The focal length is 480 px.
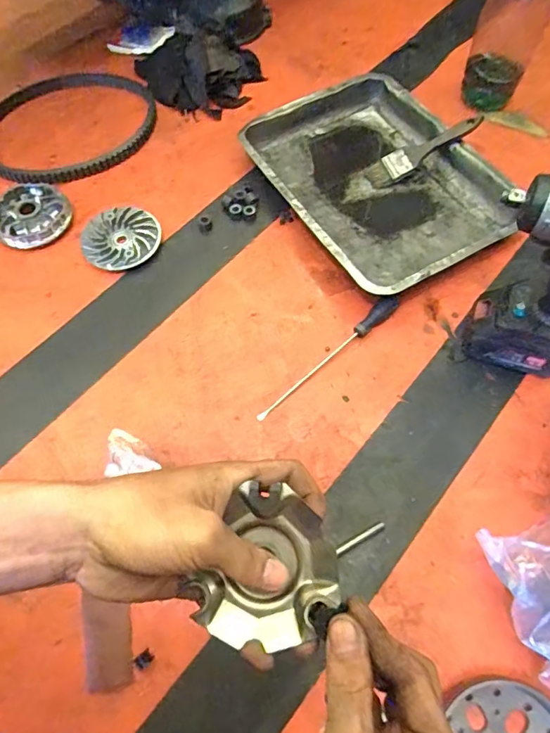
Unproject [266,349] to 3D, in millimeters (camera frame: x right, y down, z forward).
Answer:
(-11, -22, 631)

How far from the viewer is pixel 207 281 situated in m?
0.691

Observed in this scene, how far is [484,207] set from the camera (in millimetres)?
734

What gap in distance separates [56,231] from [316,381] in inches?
17.46

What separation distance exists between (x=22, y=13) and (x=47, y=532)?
3.786ft

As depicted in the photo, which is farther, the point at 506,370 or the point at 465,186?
the point at 465,186

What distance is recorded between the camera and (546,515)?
1.739ft

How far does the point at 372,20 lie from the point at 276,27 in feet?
0.654

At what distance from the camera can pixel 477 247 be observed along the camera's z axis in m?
0.640

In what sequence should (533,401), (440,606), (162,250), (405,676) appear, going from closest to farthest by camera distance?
1. (405,676)
2. (440,606)
3. (533,401)
4. (162,250)

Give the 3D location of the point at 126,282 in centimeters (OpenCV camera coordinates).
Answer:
(-21.0, -11.9, 68.5)

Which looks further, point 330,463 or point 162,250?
point 162,250

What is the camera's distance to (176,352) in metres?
0.630

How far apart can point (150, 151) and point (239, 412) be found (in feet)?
1.607

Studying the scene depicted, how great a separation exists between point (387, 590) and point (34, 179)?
0.760m

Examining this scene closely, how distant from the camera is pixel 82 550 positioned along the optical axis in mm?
243

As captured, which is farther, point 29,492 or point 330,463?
point 330,463

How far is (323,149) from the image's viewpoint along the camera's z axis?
801 mm

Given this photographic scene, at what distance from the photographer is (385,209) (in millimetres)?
747

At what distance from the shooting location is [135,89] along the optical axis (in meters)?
0.877

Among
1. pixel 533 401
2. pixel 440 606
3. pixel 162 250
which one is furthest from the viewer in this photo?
pixel 162 250

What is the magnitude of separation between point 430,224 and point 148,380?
474 millimetres

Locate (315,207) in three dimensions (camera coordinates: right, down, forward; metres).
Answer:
(0.062, -0.243, 0.736)
